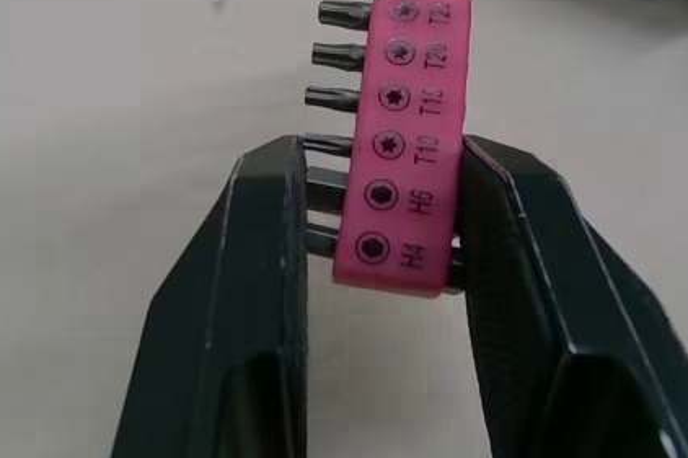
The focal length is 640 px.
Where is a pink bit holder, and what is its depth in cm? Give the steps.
Pixel: (400, 129)
Edges: (354, 133), (460, 145)
Size in the image = sqrt((460 - 354)^2 + (145 - 133)^2) = 107 px
Real size ≈ 1.6 cm
Distance = focal length * real size / size in the image = 640 * 1.6 / 107 = 9.6 cm
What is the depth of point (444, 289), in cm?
8.8
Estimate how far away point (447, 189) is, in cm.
9.2
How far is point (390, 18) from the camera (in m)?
0.105
